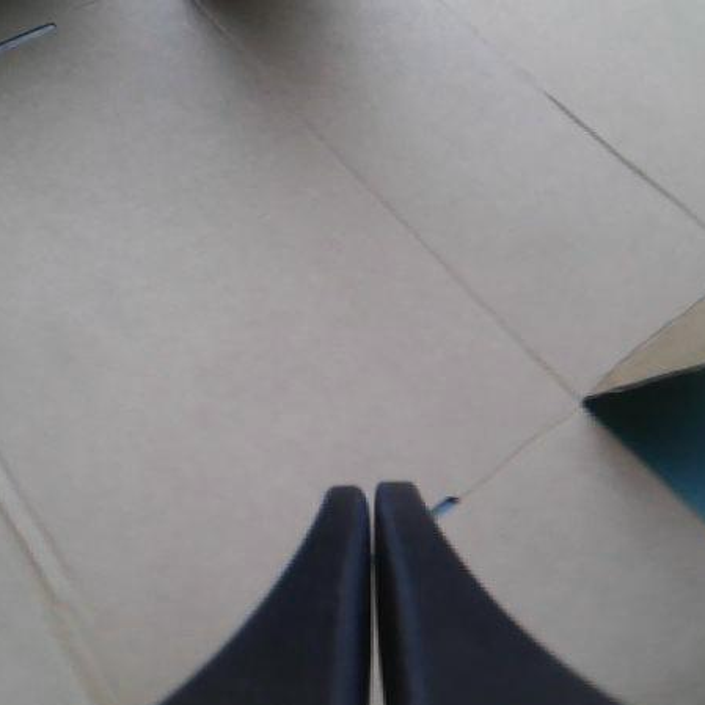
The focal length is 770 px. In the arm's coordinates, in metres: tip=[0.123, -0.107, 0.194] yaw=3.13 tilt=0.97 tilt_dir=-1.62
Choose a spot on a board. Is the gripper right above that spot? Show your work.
Board: at (261, 283)
Going straight down, the gripper lands at: (354, 691)
Gap right in the image ≈ -0.033 m
Gap up in the image ≈ 0.139 m
Image right, in the arm's axes = (cos(yaw), sin(yaw)) = (cos(3.13), sin(3.13)) = (-1.000, 0.012)
Image up, in the arm's axes = (-sin(yaw), cos(yaw)) = (-0.012, -1.000)
Move = gap right * image right + gap up * image up = -0.033 * (-1.000, 0.012) + 0.139 * (-0.012, -1.000) = (0.031, -0.139) m
New position = tip + move = (0.123, -0.107) + (0.031, -0.139) = (0.154, -0.246) m
Length of the move = sqrt(0.031^2 + (-0.139)^2) = 0.142 m
Lined up (within 0.02 m)? 0.142 >= 0.02, so no
